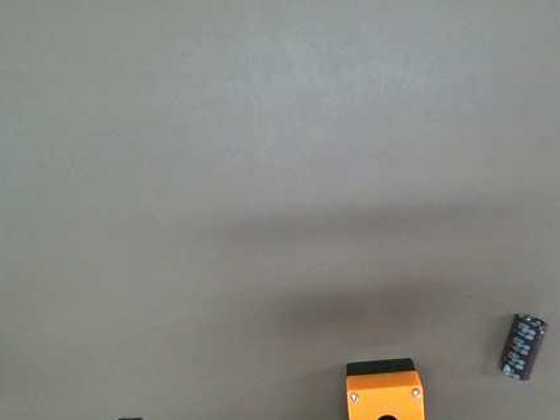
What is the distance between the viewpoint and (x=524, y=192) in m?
0.471

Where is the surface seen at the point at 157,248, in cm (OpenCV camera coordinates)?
(-12.3, 4.0, 52.1)

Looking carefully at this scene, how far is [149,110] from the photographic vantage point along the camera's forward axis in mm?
502

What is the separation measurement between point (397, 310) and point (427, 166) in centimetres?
14.9

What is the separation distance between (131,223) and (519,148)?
388 millimetres

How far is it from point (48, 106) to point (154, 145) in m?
0.107

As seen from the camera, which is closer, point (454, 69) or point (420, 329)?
point (454, 69)

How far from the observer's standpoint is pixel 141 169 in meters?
0.511

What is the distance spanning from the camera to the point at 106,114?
50.8cm

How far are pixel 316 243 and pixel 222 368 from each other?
171 millimetres

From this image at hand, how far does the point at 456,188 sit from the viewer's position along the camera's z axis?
0.478 m

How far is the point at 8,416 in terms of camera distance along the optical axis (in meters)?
0.568

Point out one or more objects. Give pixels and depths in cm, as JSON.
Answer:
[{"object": "cylinder", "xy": [525, 346], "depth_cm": 46.7}, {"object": "orange cube", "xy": [384, 416], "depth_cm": 47.3}]

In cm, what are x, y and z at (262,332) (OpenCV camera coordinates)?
(-1.8, 12.8, 52.2)

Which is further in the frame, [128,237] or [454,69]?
[128,237]

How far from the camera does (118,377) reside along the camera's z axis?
54.7 centimetres

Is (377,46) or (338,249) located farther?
(338,249)

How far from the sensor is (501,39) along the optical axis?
0.456m
